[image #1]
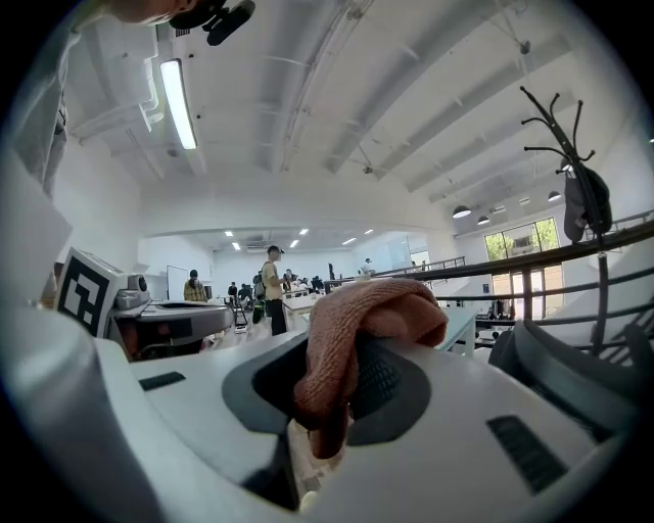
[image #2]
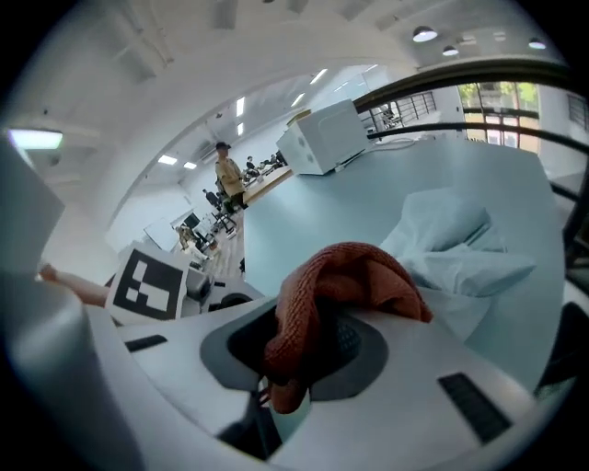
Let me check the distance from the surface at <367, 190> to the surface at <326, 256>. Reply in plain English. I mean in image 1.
From the surface at <367, 190> to the surface at <326, 256> it is 2.89 metres.

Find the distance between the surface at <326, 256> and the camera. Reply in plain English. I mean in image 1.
The range from the camera to the surface at <326, 256> is 5.93 metres.

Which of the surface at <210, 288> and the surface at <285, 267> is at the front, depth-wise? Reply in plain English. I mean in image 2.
Depth-wise, of the surface at <210, 288> and the surface at <285, 267>, the nearer is the surface at <210, 288>.

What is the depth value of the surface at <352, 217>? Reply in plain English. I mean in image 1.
The surface at <352, 217> appears at a camera distance of 3.76 metres.

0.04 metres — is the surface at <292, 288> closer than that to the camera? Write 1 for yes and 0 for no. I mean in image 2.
0

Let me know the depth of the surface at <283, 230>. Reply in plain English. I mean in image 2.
Looking through the camera, the surface at <283, 230> is about 0.40 metres away.

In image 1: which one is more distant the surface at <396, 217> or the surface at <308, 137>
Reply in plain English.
Comparing the surface at <396, 217> with the surface at <308, 137>, the object at greater depth is the surface at <396, 217>.

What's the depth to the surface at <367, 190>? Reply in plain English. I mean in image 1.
The distance from the camera to the surface at <367, 190> comes out to 4.09 metres.

